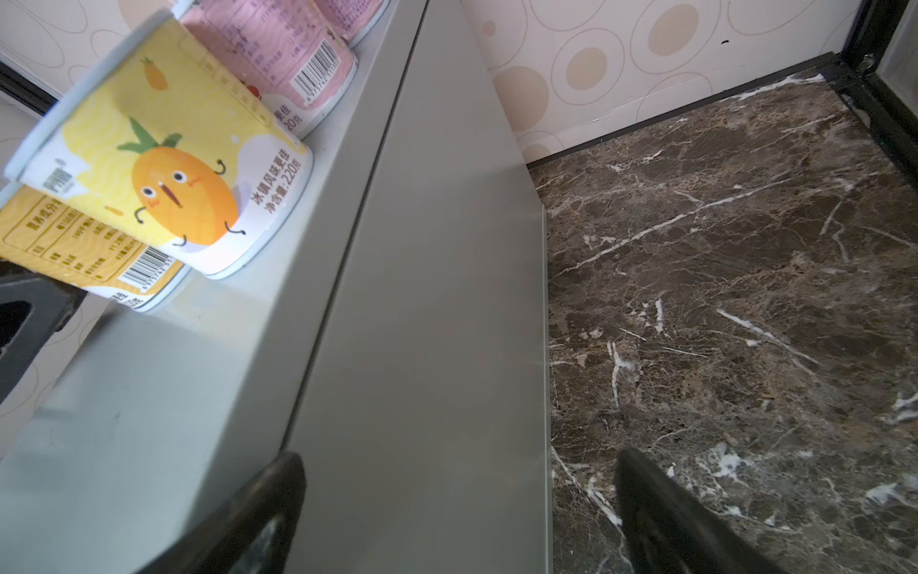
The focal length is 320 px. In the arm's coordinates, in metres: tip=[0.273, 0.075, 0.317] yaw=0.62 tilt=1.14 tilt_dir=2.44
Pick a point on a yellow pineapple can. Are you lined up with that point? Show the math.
Yellow pineapple can: pixel (160, 150)
Going straight down, the gripper lands at: (607, 504)
Gap right in the picture ~ -0.059 m
Gap up in the picture ~ 0.079 m
Picture right, in the arm's axes = (cos(yaw), sin(yaw)) = (cos(0.62), sin(0.62)) = (0.814, 0.581)
Picture up, in the arm's axes = (-sin(yaw), cos(yaw)) = (-0.581, 0.814)
Move = gap right * picture right + gap up * picture up = -0.059 * (0.814, 0.581) + 0.079 * (-0.581, 0.814) = (-0.094, 0.030) m
Goal = tip + move = (0.273, 0.075) + (-0.094, 0.030) = (0.179, 0.105) m
Distance to move = sqrt((-0.094)**2 + 0.030**2) = 0.099 m
Lined up (within 0.02 m)? 0.099 >= 0.02, so no
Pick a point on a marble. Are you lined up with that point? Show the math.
Marble: pixel (734, 224)
Going straight down, the gripper lands at: (607, 504)
Gap right in the picture ~ 0.209 m
Gap up in the picture ~ 0.255 m
Picture right, in the arm's axes = (cos(yaw), sin(yaw)) = (cos(0.62), sin(0.62)) = (0.814, 0.581)
Picture up, in the arm's axes = (-sin(yaw), cos(yaw)) = (-0.581, 0.814)
Move = gap right * picture right + gap up * picture up = 0.209 * (0.814, 0.581) + 0.255 * (-0.581, 0.814) = (0.022, 0.329) m
Goal = tip + move = (0.273, 0.075) + (0.022, 0.329) = (0.295, 0.404) m
Distance to move = sqrt(0.022**2 + 0.329**2) = 0.330 m
Lined up (within 0.02 m)? 0.330 >= 0.02, so no
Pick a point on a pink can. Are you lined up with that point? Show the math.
Pink can: pixel (275, 42)
Going straight down, the gripper lands at: (607, 504)
Gap right in the picture ~ -0.050 m
Gap up in the picture ~ 0.159 m
Picture right, in the arm's axes = (cos(yaw), sin(yaw)) = (cos(0.62), sin(0.62)) = (0.814, 0.581)
Picture up, in the arm's axes = (-sin(yaw), cos(yaw)) = (-0.581, 0.814)
Move = gap right * picture right + gap up * picture up = -0.050 * (0.814, 0.581) + 0.159 * (-0.581, 0.814) = (-0.133, 0.100) m
Goal = tip + move = (0.273, 0.075) + (-0.133, 0.100) = (0.140, 0.175) m
Distance to move = sqrt((-0.133)**2 + 0.100**2) = 0.166 m
Lined up (within 0.02 m)? 0.166 >= 0.02, so no
